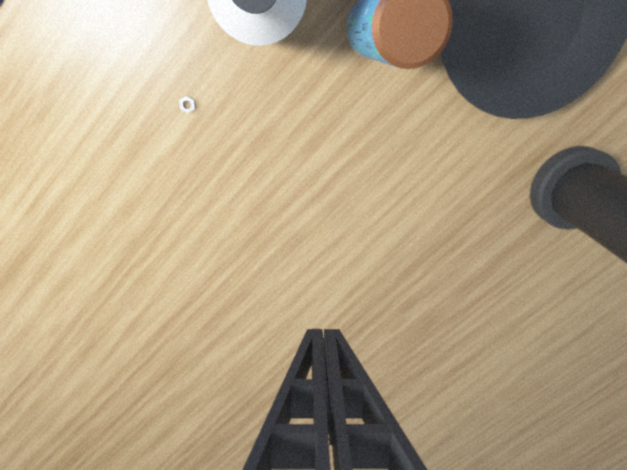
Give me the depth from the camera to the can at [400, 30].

roughly 28.2 centimeters

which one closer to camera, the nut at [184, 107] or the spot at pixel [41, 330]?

the nut at [184, 107]

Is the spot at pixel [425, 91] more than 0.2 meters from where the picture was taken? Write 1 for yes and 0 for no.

1

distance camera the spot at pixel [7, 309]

roughly 50.3 centimeters

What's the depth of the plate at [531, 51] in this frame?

roughly 41.6 centimeters

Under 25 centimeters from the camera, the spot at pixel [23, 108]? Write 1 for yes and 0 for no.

0

